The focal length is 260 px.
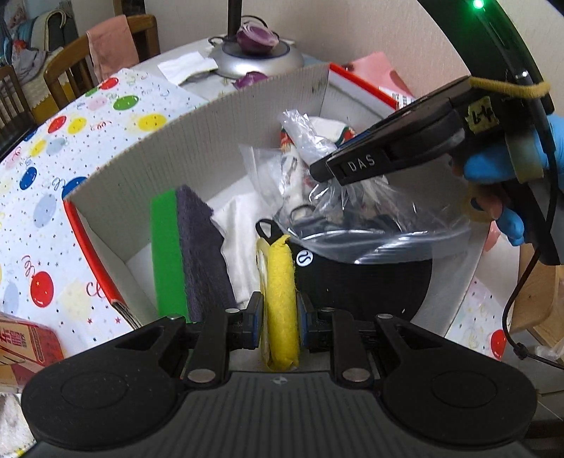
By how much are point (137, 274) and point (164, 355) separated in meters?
0.180

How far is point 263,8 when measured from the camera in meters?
0.459

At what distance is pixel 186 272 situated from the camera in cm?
15.4

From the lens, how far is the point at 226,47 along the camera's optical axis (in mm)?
389

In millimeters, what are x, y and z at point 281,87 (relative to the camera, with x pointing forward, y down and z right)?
(222, -139, 2)

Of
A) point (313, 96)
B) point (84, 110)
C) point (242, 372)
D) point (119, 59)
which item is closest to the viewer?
point (242, 372)

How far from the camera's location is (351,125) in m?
0.270

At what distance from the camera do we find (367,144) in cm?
12.2

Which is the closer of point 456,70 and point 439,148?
point 439,148

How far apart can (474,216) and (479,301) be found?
0.158m

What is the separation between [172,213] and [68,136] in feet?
1.073

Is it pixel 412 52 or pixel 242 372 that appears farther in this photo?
pixel 412 52

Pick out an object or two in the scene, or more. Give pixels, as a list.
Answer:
- soft yellow cloth (280, 299)

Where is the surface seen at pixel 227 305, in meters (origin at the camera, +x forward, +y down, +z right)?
(0.188, 0.052, -0.038)

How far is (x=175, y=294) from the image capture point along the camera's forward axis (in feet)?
0.486

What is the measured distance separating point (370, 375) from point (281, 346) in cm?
6.4

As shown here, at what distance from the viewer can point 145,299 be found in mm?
190

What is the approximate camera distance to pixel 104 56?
594mm
